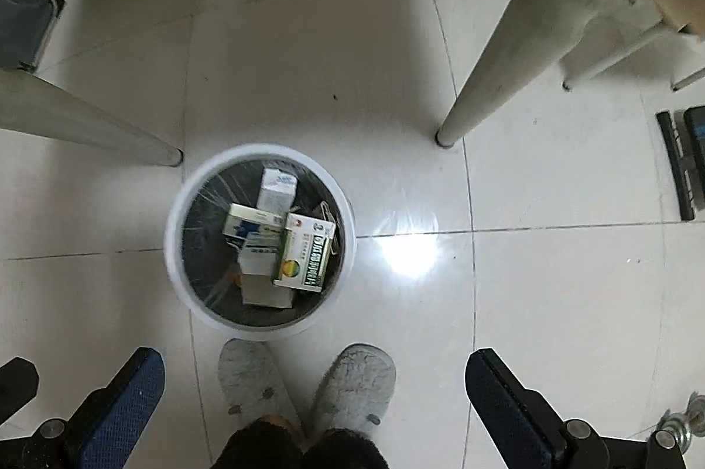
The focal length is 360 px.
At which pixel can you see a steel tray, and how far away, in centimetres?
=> I don't see the steel tray anywhere in the frame.
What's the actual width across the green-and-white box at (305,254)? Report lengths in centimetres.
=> Approx. 6.2 cm.
